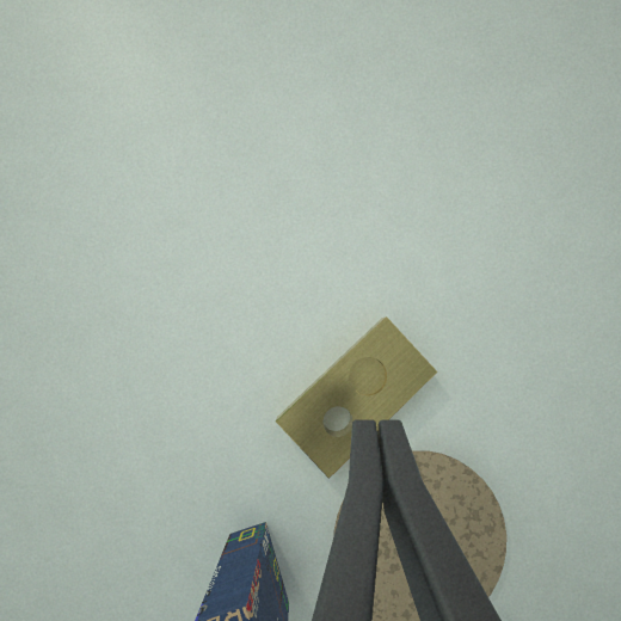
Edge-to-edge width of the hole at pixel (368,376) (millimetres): 19
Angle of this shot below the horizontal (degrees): 85
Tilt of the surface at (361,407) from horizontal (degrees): 0
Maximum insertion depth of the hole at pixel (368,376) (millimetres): 4
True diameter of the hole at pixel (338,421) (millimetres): 14
